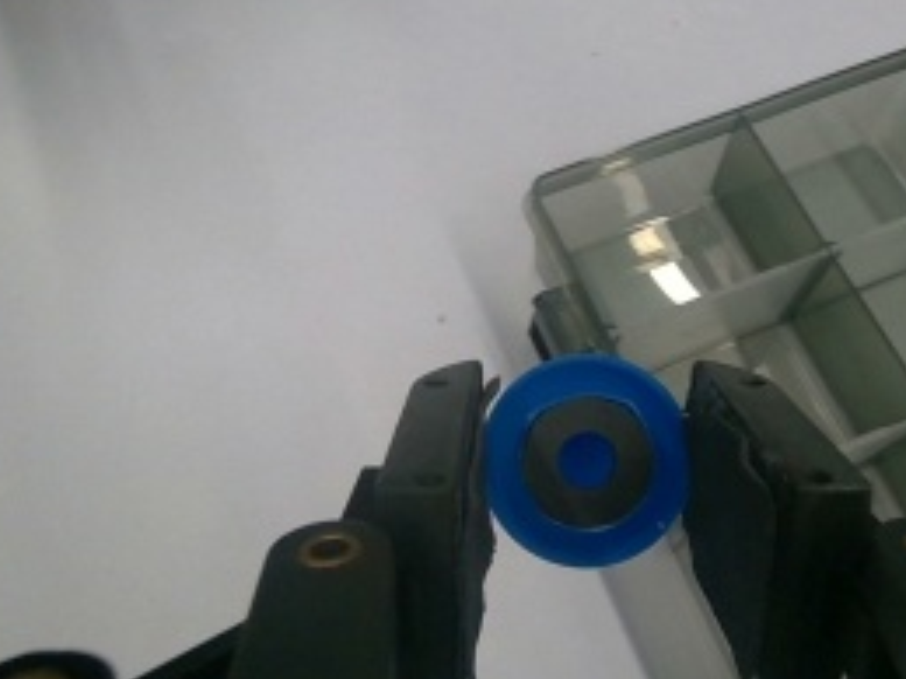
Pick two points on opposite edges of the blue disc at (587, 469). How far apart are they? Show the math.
Real size ≈ 2.4 cm
Edge pixels: (587, 355), (587, 565)
Apparent size = 565 − 355 = 210 px
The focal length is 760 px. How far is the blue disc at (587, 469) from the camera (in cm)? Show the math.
Distance = focal length × real size ÷ apparent size = 760 × 2.4 ÷ 210 = 8.7 cm
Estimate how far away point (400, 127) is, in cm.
26.1
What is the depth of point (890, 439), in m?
0.19
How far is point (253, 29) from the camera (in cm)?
27.7
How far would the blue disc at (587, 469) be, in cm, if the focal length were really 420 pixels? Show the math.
Distance = focal length × real size ÷ apparent size = 420 × 2.4 ÷ 210 = 4.8 cm
